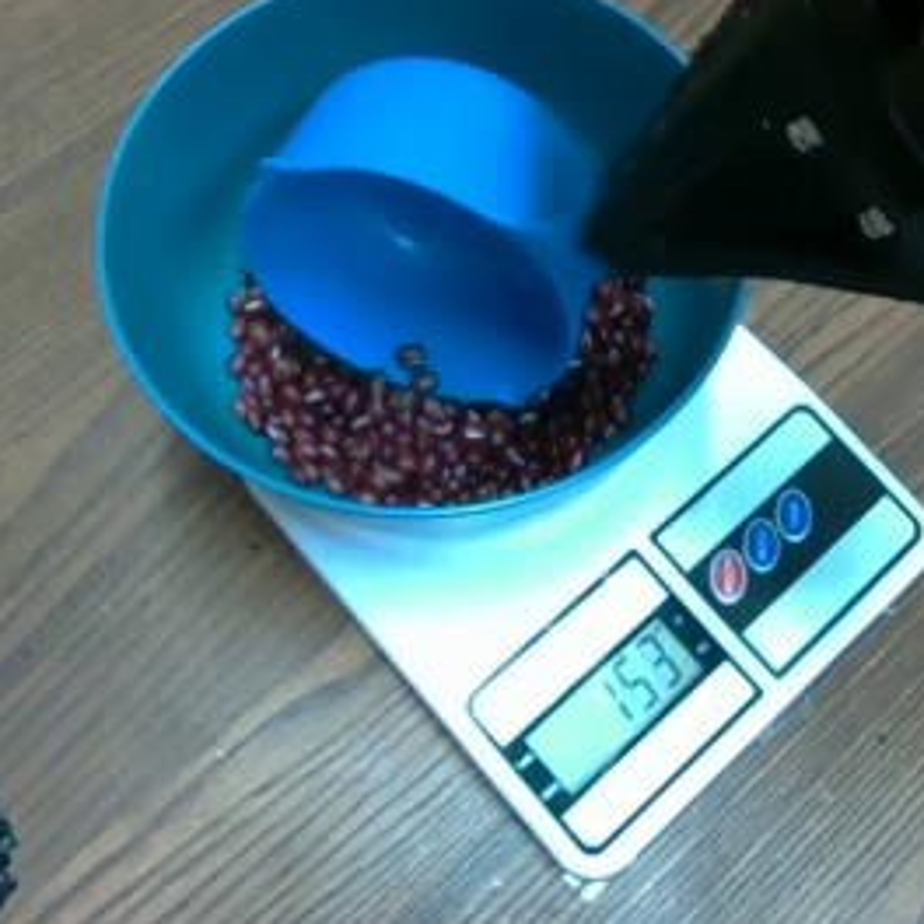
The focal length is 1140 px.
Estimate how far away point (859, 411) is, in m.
0.383
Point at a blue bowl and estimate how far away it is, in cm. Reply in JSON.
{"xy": [502, 15], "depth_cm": 33.5}
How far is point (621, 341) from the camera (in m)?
0.337
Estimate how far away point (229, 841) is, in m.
0.320
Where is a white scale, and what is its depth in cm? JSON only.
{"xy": [603, 624], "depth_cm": 33.0}
